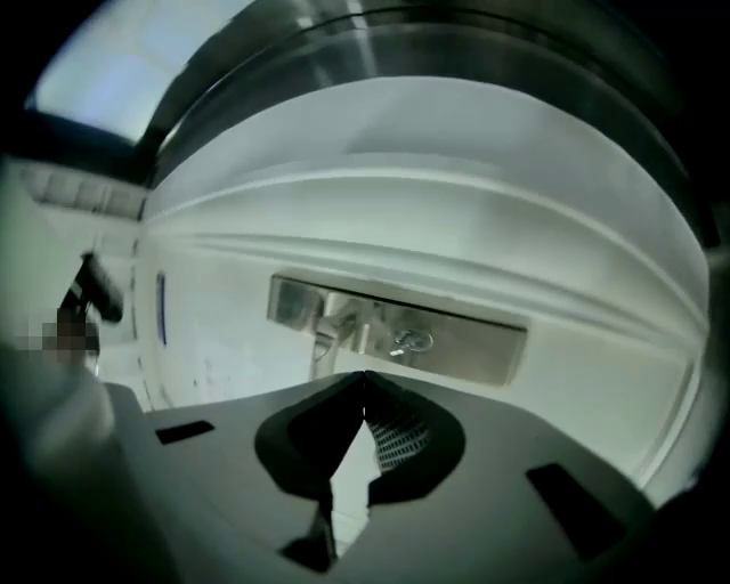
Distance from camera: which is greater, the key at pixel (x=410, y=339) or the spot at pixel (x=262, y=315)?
The spot at pixel (x=262, y=315).
